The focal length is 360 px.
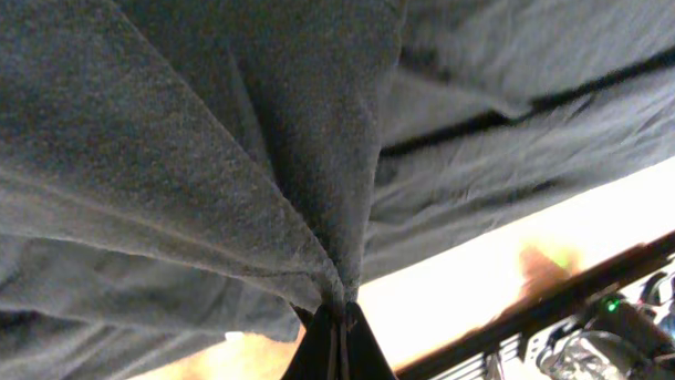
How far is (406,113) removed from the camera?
0.207 metres

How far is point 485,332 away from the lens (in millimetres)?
381

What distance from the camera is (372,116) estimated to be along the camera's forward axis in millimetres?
179

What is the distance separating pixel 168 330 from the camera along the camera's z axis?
205mm

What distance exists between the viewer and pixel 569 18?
20.9cm

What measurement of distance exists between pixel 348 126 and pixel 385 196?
0.076 metres

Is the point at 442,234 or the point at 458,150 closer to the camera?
the point at 458,150

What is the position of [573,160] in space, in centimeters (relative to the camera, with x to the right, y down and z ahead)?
(18.7, -2.4, 27.9)

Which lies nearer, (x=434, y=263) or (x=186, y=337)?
(x=186, y=337)

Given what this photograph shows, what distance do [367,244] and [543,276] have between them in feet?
0.764

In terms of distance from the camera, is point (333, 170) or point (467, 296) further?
point (467, 296)

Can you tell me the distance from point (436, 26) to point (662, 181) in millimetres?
325

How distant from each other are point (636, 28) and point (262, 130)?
0.823 feet

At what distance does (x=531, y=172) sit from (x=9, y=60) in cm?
30.0

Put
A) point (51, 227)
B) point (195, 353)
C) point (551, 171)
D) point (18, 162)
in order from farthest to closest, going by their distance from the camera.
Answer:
point (551, 171), point (195, 353), point (51, 227), point (18, 162)

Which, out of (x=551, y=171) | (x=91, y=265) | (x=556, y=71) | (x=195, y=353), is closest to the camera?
(x=91, y=265)

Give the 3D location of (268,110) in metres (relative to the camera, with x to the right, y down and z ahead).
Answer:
(-0.031, -0.036, 0.162)

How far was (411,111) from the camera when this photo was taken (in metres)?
0.207

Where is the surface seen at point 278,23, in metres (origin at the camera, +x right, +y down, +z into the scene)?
(-0.025, -0.071, 0.154)

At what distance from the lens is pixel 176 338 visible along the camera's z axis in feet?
0.742

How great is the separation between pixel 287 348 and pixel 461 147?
20.2cm

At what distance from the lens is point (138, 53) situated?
0.453ft

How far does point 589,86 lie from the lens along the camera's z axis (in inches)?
9.61
